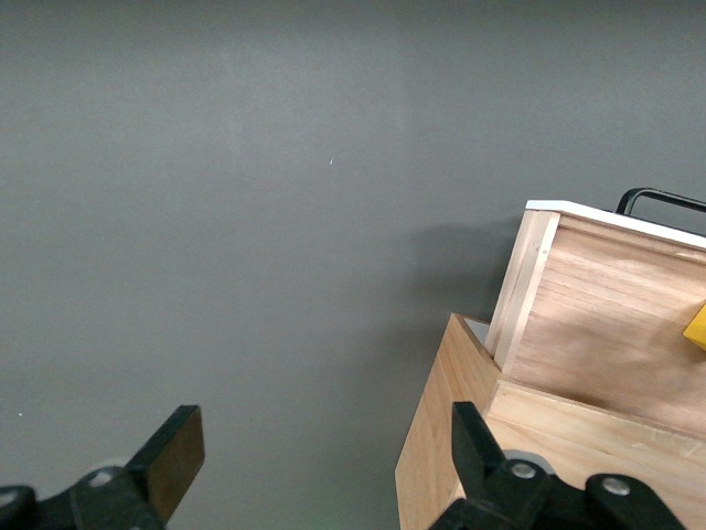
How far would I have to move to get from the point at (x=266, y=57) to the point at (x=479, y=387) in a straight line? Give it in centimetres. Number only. 44.4
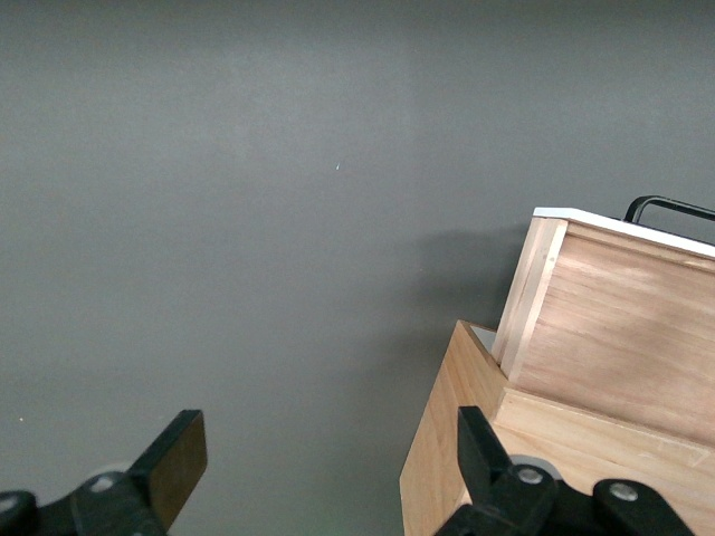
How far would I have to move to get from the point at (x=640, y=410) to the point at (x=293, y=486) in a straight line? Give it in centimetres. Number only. 47.0
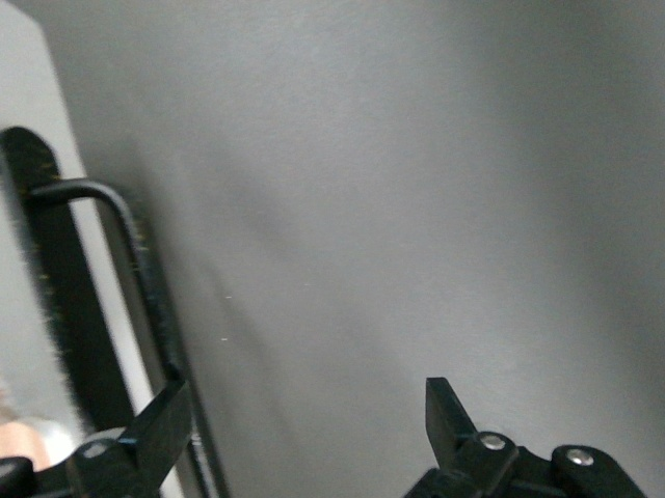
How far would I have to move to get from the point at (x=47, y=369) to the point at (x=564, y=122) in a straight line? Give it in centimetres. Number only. 34.2
